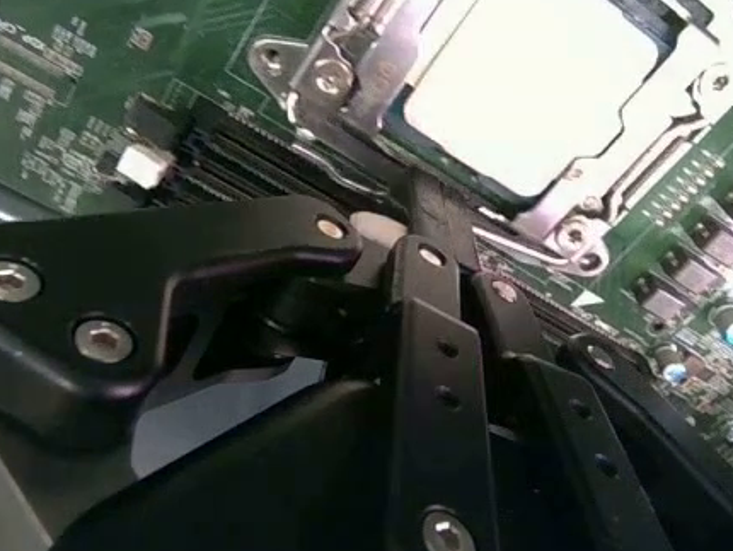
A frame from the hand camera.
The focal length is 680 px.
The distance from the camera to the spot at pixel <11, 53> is 14.6 centimeters.
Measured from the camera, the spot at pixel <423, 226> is 13.2 centimeters away.
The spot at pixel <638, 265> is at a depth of 17.7 centimeters.
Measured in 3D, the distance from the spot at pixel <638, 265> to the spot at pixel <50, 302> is 14.9 centimeters.
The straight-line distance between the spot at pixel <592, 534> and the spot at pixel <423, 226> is 7.1 centimeters.
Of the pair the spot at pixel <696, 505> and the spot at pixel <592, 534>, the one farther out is the spot at pixel <696, 505>.
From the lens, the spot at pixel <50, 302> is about 7.2 centimeters away.
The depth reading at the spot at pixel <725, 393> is 20.4 centimeters.
